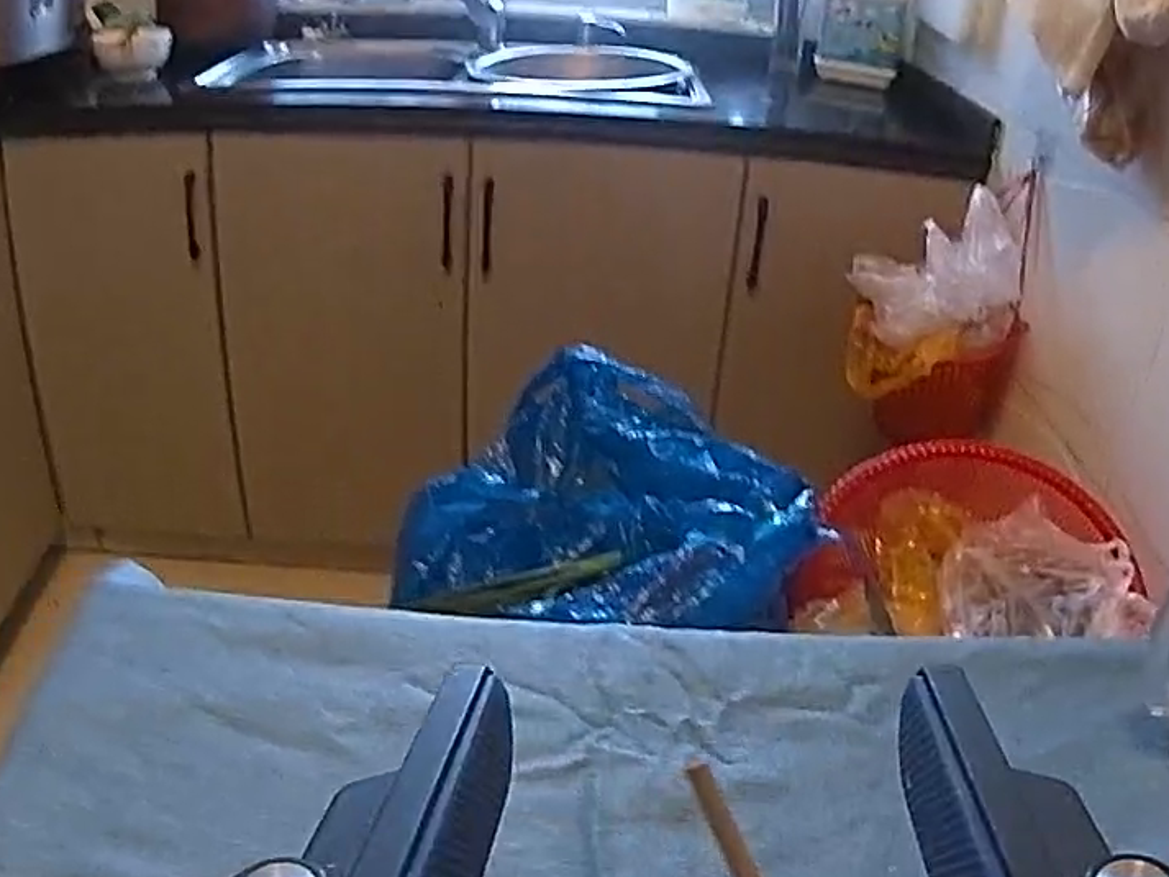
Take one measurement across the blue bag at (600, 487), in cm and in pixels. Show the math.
Actual size ≈ 30.3 cm
Edges: (445, 472), (820, 509)
Size in pixels = √((820 − 445)² + (509 − 472)²) = 377 px
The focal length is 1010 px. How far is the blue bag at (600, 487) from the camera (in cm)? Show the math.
Distance = focal length × actual size ÷ size in pixels = 1010 × 30.3 ÷ 377 = 81.2 cm
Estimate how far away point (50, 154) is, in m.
1.19
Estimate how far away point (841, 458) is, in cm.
158.9
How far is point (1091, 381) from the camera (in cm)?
107.6
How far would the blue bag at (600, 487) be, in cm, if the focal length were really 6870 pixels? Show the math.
Distance = focal length × actual size ÷ size in pixels = 6870 × 30.3 ÷ 377 = 552.2 cm
